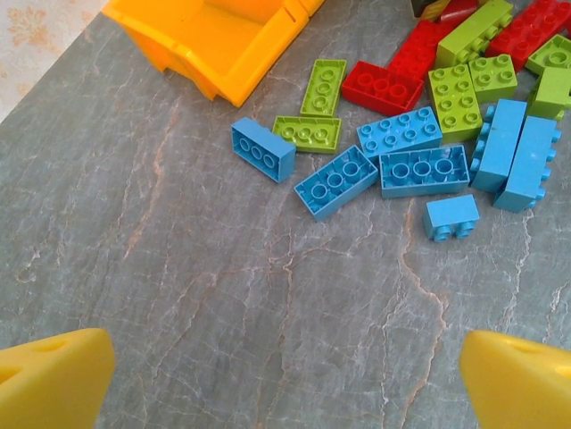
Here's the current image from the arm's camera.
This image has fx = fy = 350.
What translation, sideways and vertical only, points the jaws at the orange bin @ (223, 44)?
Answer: left: 75 millimetres and up: 74 millimetres
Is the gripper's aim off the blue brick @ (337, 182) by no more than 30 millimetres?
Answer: no
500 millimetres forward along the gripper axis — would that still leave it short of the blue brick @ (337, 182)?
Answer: no
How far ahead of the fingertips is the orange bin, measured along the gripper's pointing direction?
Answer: 386 millimetres
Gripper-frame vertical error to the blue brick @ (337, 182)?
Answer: down: 34 millimetres
